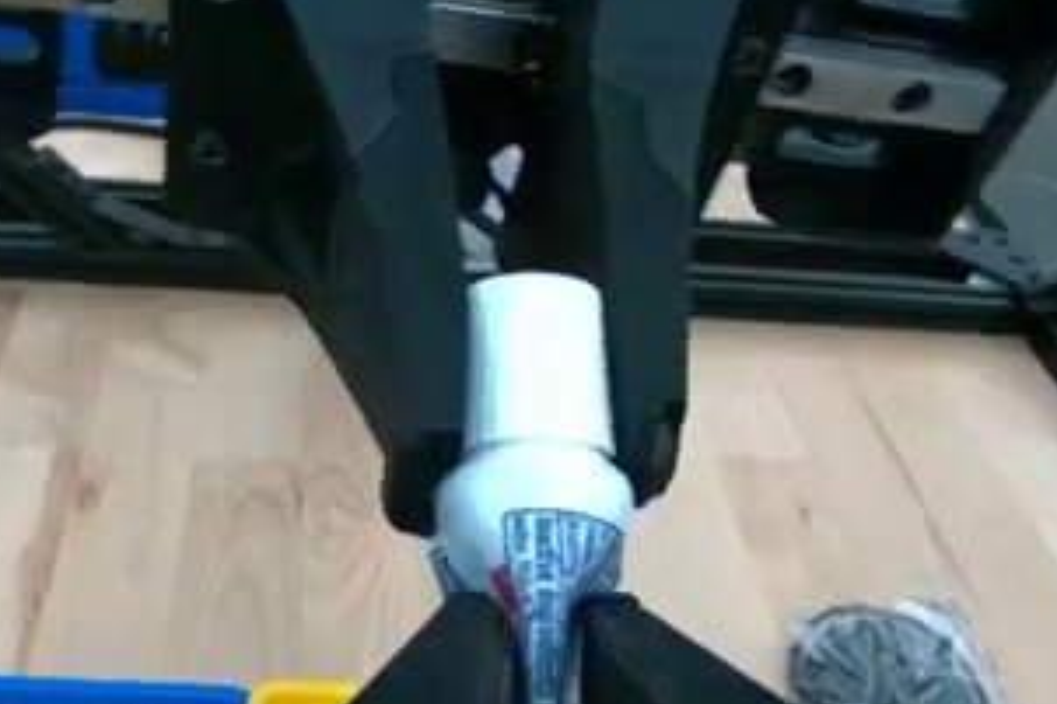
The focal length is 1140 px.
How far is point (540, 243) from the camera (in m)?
0.143
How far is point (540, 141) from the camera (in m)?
0.151
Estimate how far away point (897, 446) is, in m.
0.543
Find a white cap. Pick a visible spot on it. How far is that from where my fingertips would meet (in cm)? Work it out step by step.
Where the fingertips would meet: pixel (534, 638), depth ≈ 10.9 cm
White cap: pixel (533, 309), depth ≈ 11.3 cm
Ahead = object depth − fingertip depth = 11.3 − 10.9 = 0.4 cm
Right of the fingertips ≈ 0.0 cm
Down from the fingertips ≈ -3.2 cm
Distance = √(ahead² + right² + down²) = √(0.4² + 0.0² + (-3.2)²) = 3.2 cm
